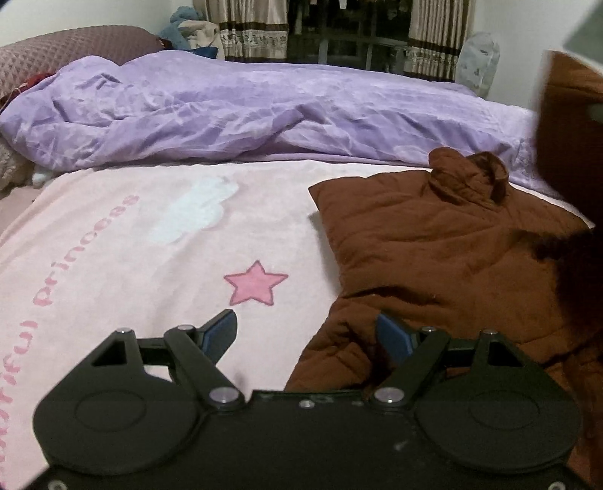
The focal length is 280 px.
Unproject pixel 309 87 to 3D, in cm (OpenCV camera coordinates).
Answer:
(0.2, -36.4, 57.4)

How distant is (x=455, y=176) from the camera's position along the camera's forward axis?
327mm

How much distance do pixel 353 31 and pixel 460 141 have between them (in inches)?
124.23

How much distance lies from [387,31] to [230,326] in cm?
363.3

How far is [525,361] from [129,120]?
615 millimetres

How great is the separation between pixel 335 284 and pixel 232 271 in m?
0.092

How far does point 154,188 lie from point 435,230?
1.185ft

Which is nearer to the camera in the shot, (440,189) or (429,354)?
(429,354)

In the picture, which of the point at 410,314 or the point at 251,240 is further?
the point at 251,240

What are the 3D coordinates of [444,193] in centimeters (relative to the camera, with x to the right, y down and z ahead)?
(16.8, -6.6, 31.9)

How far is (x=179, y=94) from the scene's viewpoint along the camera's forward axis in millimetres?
535

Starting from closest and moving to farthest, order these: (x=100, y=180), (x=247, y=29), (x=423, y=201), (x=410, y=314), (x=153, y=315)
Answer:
(x=410, y=314)
(x=153, y=315)
(x=423, y=201)
(x=100, y=180)
(x=247, y=29)

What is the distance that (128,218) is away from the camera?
30.1 centimetres

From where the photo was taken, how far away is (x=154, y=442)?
39 millimetres

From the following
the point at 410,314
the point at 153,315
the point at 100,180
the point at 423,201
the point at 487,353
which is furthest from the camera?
the point at 100,180

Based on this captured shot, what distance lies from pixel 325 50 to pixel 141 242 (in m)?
3.590

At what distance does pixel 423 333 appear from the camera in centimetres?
9.9

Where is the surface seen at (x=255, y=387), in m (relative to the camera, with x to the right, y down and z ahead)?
(-0.035, 0.093, 0.167)

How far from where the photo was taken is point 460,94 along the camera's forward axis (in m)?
0.615

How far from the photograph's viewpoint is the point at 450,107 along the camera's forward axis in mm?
532

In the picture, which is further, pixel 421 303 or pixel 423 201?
pixel 423 201

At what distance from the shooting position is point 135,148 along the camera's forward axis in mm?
398

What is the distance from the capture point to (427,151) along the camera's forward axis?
17.32 inches
